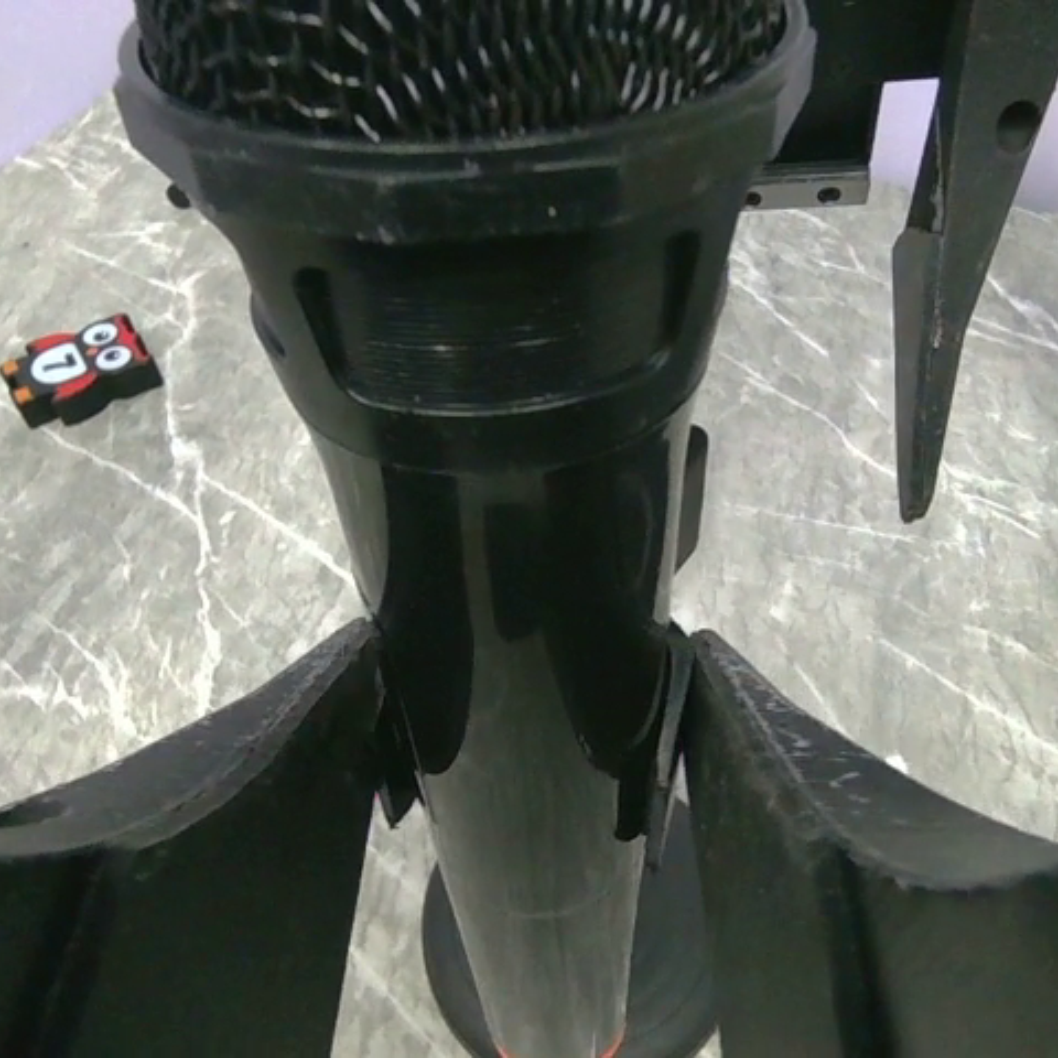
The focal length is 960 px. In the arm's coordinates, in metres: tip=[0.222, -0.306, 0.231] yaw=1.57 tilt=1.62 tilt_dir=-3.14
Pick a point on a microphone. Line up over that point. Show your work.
Microphone: at (527, 441)
Going straight down, the gripper lands at: (567, 1028)
Error right in the picture ≈ 0.003 m
Error up in the picture ≈ -0.027 m (as if seen from straight overhead; perspective puts the point's pixel above the landing spot)
Picture right, in the arm's axes = (cos(yaw), sin(yaw)) = (cos(1.57), sin(1.57)) = (0.001, 1.000)
Picture up, in the arm's axes = (-sin(yaw), cos(yaw)) = (-1.000, 0.001)
Move = error right · picture right + error up · picture up = 0.003 · (0.001, 1.000) + (-0.027) · (-1.000, 0.001) = (0.027, 0.003) m
Goal = tip + move = (0.222, -0.306) + (0.027, 0.003) = (0.249, -0.303) m
Distance to move = √(0.027² + 0.003²) = 0.027 m
Already lined up (within 0.02 m)? 0.027 ≥ 0.02, so no
